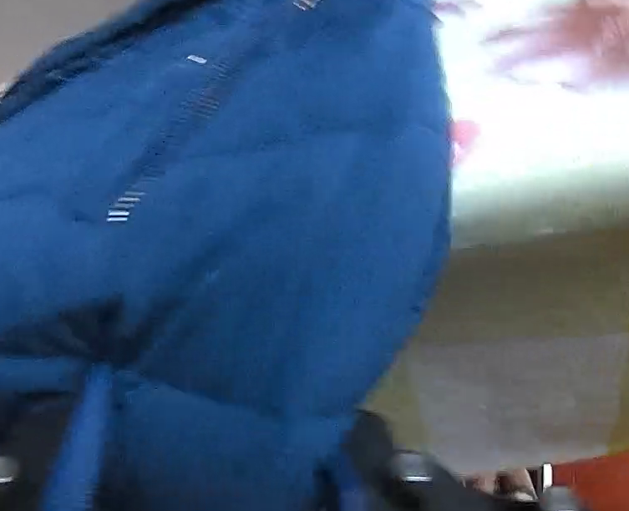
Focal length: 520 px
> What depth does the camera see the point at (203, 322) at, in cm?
About 9.6 centimeters.
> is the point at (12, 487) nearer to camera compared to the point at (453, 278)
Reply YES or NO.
YES.
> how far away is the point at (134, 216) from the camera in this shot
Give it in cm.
About 11.4 centimeters.
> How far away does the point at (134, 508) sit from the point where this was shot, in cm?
About 9.3 centimeters.
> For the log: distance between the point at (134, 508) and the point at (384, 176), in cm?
About 8.3 centimeters.
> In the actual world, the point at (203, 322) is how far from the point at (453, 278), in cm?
About 4.9 centimeters.
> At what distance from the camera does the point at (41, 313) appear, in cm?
About 10.7 centimeters.
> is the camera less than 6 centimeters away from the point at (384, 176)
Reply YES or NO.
NO.
